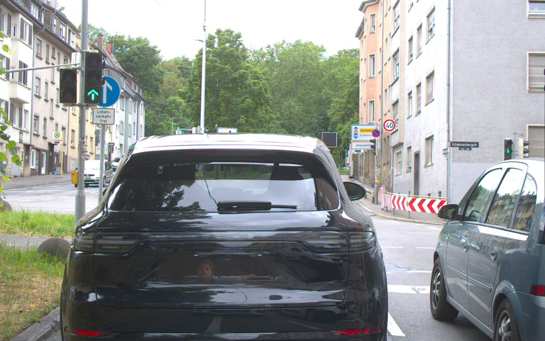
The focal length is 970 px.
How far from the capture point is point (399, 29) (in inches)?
2249

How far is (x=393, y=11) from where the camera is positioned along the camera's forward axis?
60.3m

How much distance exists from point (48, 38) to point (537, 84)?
157ft

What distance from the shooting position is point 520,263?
21.6 feet

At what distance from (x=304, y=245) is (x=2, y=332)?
3.33 m

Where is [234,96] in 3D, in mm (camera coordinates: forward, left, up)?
(60913, 2278, 4378)

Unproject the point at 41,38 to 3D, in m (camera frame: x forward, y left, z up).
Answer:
(72.85, 17.14, 9.57)

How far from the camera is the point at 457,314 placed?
9.02m

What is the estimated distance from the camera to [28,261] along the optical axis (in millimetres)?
11264

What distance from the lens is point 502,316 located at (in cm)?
686

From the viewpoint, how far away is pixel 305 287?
512 cm

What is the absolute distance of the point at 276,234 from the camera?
17.0ft

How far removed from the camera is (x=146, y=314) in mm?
5145

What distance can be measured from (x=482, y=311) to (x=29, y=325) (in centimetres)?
366

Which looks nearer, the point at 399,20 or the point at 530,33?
the point at 530,33

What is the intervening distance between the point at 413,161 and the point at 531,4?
14.6 metres

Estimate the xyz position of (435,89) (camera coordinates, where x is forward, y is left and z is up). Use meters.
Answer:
(42.92, -7.25, 3.40)

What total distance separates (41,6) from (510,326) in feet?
235

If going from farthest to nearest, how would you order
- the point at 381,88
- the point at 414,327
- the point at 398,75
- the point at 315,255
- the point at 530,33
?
the point at 381,88 → the point at 398,75 → the point at 530,33 → the point at 414,327 → the point at 315,255

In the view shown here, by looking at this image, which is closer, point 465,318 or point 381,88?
point 465,318

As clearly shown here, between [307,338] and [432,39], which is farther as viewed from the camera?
[432,39]

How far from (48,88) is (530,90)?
157ft

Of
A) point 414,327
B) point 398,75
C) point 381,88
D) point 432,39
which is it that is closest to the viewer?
point 414,327
